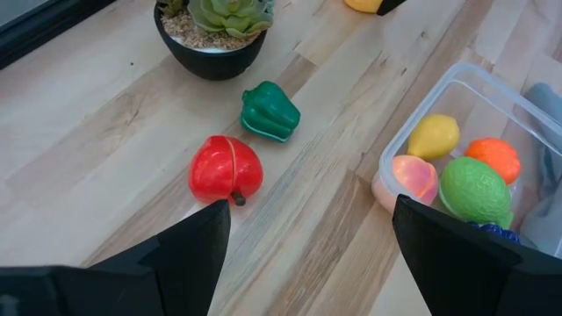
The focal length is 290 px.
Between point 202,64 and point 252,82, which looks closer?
point 202,64

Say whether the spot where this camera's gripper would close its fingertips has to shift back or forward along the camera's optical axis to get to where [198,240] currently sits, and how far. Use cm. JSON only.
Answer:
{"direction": "back", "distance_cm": 3.2}

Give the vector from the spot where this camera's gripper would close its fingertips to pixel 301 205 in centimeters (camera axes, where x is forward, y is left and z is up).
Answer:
(15.5, -0.7, -2.3)

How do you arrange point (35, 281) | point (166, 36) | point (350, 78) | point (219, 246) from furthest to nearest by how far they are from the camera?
1. point (350, 78)
2. point (166, 36)
3. point (219, 246)
4. point (35, 281)

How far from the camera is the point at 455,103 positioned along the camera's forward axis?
1.126 feet

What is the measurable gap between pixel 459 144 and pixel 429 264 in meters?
0.290

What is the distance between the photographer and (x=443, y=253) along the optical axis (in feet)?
0.251

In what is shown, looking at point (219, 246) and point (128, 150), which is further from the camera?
point (128, 150)

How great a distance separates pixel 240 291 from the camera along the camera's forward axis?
23.0 cm

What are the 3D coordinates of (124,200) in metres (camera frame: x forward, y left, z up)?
(0.241, 0.136, -0.034)

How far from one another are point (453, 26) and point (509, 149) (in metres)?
0.214

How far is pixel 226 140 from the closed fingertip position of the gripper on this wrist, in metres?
0.142

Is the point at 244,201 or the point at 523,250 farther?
the point at 244,201

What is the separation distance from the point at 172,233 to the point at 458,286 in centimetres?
7.5

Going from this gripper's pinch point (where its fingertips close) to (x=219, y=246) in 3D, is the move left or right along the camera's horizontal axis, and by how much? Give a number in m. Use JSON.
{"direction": "left", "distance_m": 0.031}

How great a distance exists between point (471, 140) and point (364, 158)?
0.139m

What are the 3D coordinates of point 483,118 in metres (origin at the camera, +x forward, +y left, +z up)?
(0.342, -0.242, 0.052)

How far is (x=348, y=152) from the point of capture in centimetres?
29.4

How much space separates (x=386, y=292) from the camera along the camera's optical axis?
9.77 inches

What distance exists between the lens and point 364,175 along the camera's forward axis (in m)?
0.287

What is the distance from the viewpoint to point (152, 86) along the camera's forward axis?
0.285m

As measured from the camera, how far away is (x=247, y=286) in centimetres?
23.2

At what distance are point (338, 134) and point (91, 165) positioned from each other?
234 millimetres

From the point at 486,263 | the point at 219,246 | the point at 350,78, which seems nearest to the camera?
the point at 486,263

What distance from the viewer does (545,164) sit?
31.5cm

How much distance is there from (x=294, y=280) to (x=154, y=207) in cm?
13.5

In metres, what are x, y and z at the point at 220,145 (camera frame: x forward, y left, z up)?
(0.227, 0.050, 0.013)
